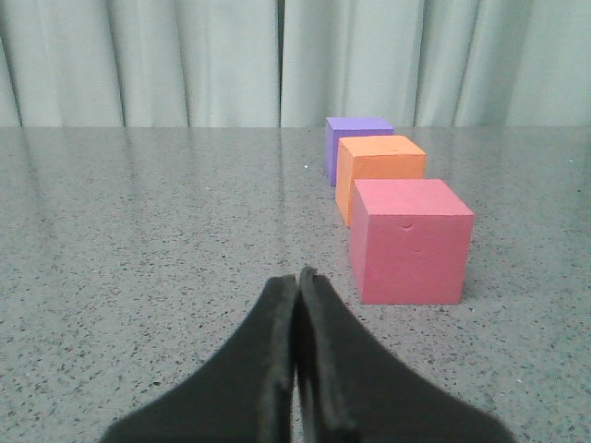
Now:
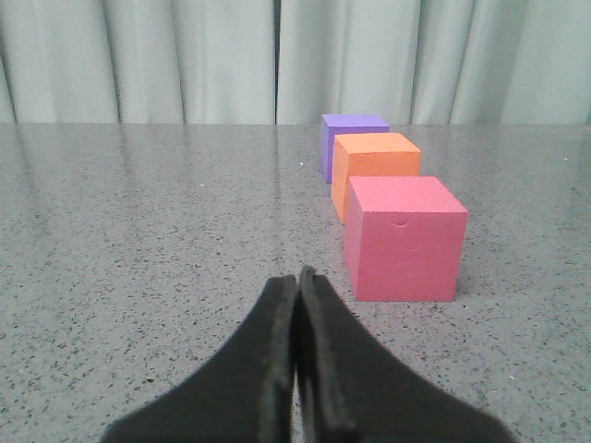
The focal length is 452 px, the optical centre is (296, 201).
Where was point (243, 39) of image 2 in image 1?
[247, 42]
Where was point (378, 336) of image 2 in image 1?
[384, 339]
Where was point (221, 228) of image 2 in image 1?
[226, 231]
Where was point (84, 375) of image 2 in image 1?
[91, 378]
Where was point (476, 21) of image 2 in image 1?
[480, 23]
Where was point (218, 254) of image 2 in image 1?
[223, 257]
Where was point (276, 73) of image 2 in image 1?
[280, 76]
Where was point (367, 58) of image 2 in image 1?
[371, 61]
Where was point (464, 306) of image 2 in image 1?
[470, 309]
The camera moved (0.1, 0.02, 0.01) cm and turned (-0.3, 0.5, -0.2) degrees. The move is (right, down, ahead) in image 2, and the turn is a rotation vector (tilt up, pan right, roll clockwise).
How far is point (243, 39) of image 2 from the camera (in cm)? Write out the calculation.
Match in image 1: (247, 42)
Lens distortion: small
Corrected for the turn = (247, 42) rotated by (0.3, -0.5, 0.2) degrees = (243, 39)
Disparity in x = 243 - 243 = 0 px, too small to triangulate
Depth by eye: about 65.8 cm
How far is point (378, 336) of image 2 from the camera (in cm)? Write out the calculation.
Match in image 1: (384, 339)
Lens distortion: small
Corrected for the turn = (384, 339) rotated by (0.3, -0.5, 0.2) degrees = (379, 336)
Disparity in x = 379 - 378 = 1 px, too small to triangulate
Depth by eye: about 24.6 cm
